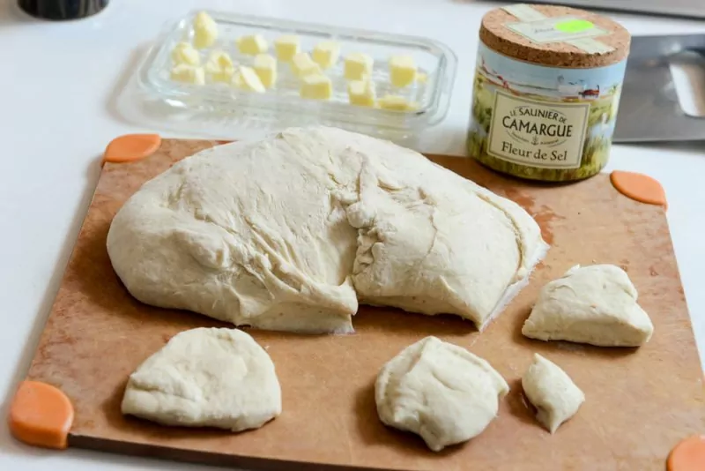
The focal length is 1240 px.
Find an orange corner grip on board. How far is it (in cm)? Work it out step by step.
Position in the image: (40, 415)
Opposite edges: (19, 385), (63, 448)
Apparent span = sqrt((63 - 19)^2 + (448 - 385)^2) = 77 px
Real span ≈ 3.3 cm
Depth = focal length * real span / apparent span = 1240 * 3.3 / 77 = 53.1 cm
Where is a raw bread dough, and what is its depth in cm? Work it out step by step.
Position in the image: (319, 233)
Opposite edges: (111, 229), (545, 243)
Apparent span = sqrt((545 - 111)^2 + (243 - 229)^2) = 434 px
Real span ≈ 20.6 cm
Depth = focal length * real span / apparent span = 1240 * 20.6 / 434 = 58.9 cm
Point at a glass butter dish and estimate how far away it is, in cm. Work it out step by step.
Position in the image: (285, 93)
Opposite edges: (129, 82), (452, 82)
Apparent span = 452 - 129 = 323 px
Real span ≈ 19.2 cm
Depth = focal length * real span / apparent span = 1240 * 19.2 / 323 = 73.7 cm
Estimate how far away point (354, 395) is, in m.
0.55
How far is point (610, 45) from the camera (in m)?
0.64
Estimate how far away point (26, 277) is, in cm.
60.6
